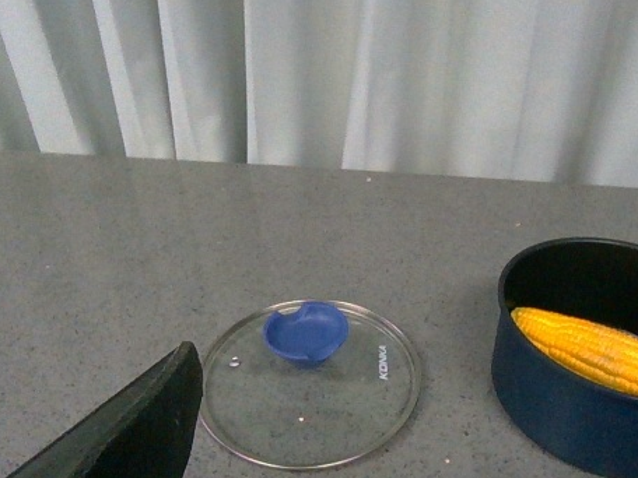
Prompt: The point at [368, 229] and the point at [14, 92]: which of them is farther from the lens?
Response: The point at [14, 92].

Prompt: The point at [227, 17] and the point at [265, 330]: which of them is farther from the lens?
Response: The point at [227, 17].

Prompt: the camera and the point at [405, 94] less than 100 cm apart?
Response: Yep.

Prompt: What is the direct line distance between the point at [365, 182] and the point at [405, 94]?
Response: 12.0 cm.

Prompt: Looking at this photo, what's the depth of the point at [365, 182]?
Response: 71.7 cm.

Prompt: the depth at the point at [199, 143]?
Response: 75.2 cm.

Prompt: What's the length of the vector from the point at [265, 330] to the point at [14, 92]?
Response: 63.0 cm.

